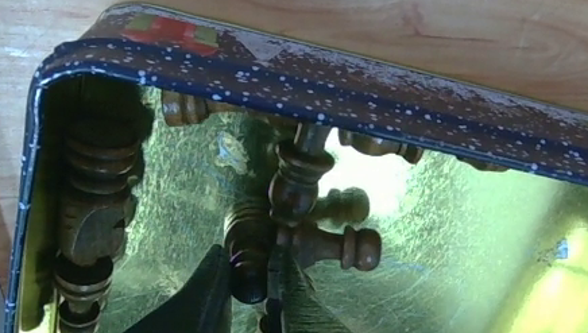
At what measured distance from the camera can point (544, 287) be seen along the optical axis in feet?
0.599

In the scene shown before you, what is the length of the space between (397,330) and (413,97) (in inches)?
3.83

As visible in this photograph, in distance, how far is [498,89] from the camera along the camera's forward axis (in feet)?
0.505

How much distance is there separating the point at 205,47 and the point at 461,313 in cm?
12.5

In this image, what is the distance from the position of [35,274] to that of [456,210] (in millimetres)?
114

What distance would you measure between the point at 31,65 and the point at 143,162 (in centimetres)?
3.6

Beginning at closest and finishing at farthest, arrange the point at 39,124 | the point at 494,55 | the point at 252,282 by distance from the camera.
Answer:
the point at 39,124 → the point at 252,282 → the point at 494,55

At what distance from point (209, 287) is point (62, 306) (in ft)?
0.238

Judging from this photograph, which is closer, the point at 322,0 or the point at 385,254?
the point at 322,0

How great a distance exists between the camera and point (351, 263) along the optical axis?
0.151 meters

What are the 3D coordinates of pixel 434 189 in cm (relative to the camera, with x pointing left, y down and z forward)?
(-3.9, 0.7, 16.4)

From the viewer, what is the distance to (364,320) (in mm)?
183

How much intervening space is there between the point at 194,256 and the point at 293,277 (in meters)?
0.057

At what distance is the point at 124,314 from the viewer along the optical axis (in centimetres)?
17.3

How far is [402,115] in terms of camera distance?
4.17 inches

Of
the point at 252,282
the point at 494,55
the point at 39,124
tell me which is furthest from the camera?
the point at 494,55

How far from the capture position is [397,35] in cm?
14.8

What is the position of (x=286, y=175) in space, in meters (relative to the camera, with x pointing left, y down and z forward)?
(0.002, 0.002, 0.141)

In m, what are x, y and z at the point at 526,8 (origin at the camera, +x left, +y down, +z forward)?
(-0.058, -0.040, 0.148)

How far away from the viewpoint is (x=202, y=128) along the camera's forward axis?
15.0 centimetres

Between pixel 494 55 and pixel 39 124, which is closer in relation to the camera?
pixel 39 124

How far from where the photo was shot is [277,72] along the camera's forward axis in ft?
0.347

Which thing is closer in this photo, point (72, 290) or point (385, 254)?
point (72, 290)
